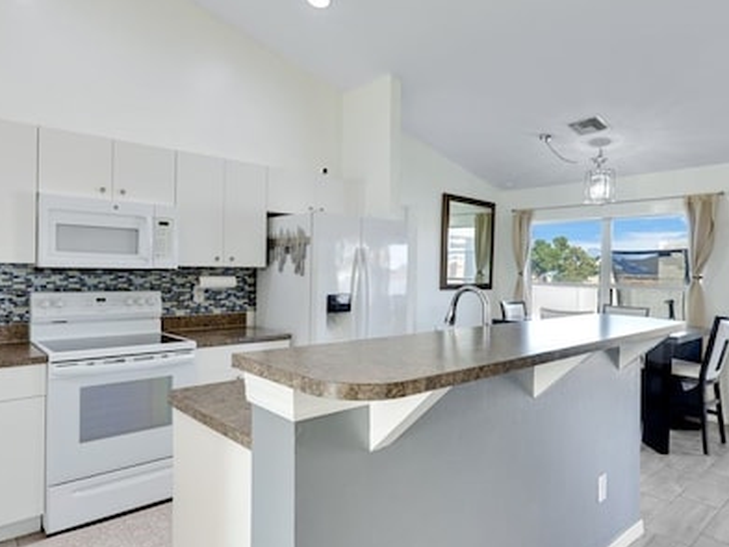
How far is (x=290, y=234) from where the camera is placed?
3.41 meters

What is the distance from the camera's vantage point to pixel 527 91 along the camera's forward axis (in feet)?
11.6

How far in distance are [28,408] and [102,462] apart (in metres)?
0.47

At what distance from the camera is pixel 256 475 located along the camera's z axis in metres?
1.14

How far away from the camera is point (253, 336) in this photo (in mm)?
3244

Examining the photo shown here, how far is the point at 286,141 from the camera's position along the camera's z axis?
388cm

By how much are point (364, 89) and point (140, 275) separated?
2311mm

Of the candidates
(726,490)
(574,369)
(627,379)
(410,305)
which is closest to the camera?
(574,369)

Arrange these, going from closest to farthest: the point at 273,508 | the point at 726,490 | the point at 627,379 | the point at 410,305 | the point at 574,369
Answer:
the point at 273,508, the point at 574,369, the point at 627,379, the point at 726,490, the point at 410,305

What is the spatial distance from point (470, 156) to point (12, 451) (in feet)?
14.4

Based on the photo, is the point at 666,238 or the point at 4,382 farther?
the point at 666,238

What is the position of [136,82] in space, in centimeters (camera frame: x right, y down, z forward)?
(-154, -128, 314)

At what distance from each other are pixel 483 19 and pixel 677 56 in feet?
3.87

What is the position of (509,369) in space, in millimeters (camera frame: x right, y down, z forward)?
(370, 249, 1259)

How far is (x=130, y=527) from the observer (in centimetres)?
243

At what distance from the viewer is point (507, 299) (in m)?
5.93

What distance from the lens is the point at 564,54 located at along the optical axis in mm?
3079

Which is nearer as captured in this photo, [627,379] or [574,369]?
[574,369]

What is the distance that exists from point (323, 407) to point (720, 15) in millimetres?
2971

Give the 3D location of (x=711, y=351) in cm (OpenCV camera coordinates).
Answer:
(261, 59, 376)

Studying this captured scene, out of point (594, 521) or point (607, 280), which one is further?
point (607, 280)

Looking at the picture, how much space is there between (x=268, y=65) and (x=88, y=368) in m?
2.62

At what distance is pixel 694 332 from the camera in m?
3.96
